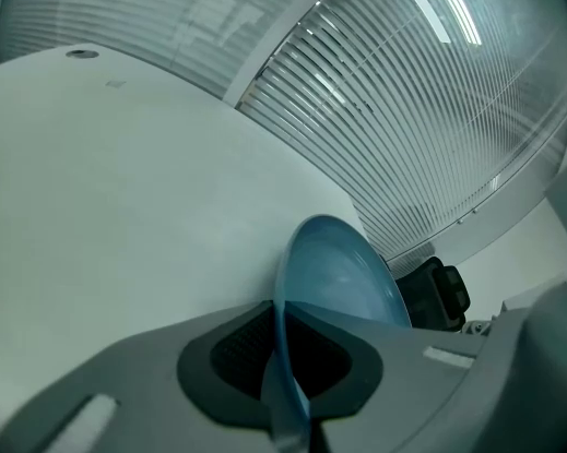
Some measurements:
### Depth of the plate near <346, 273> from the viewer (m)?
~0.20 meters

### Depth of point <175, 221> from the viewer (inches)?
~4 inches

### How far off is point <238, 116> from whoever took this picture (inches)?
~11 inches

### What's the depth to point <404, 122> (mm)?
~341 millimeters

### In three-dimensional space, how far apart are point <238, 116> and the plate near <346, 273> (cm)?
~33 centimeters

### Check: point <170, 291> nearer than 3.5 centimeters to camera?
No

